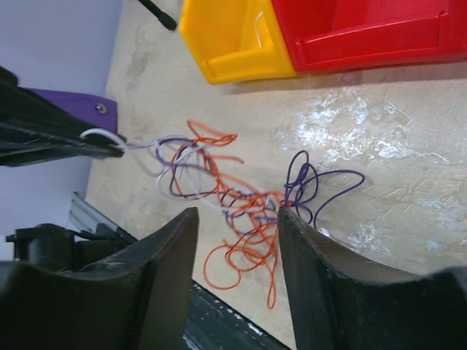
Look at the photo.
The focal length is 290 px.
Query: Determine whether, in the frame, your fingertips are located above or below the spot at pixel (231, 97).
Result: below
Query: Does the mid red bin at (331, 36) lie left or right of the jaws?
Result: right
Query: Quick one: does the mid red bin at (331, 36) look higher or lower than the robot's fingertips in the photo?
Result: higher
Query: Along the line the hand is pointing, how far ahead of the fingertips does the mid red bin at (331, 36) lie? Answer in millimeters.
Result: 130 millimeters
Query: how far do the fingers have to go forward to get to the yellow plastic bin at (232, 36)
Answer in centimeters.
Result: 26 centimeters
